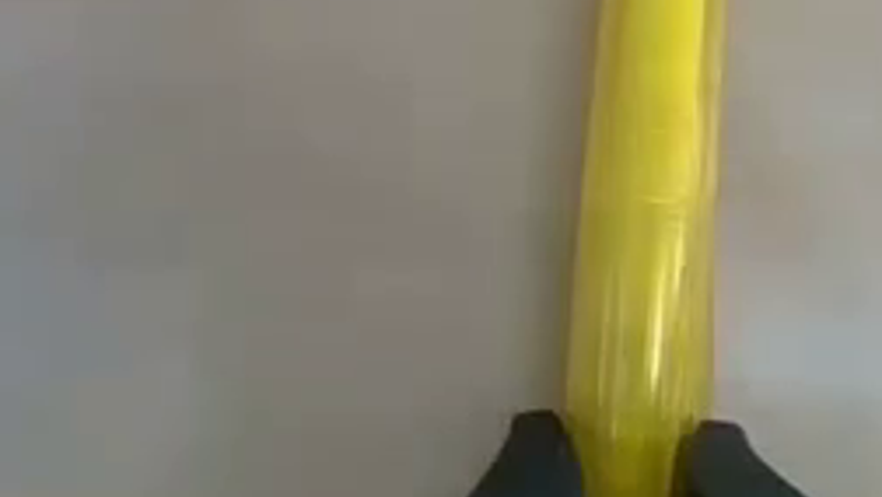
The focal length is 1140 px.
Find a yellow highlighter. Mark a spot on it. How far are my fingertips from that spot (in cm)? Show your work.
Where the fingertips would meet: at (639, 491), depth: about 11.0 cm
Yellow highlighter: at (638, 355), depth: about 9.0 cm
Ahead = object depth - fingertip depth = 9.0 - 11.0 = -2.0 cm
Right of the fingertips: about -0.2 cm
Down from the fingertips: about -1.4 cm
Total distance = sqrt(ahead^2 + right^2 + down^2) = sqrt((-2.0)^2 + (-0.2)^2 + (-1.4)^2) = 2.4 cm
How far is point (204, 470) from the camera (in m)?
0.09
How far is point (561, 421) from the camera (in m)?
0.10
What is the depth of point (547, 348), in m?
0.09
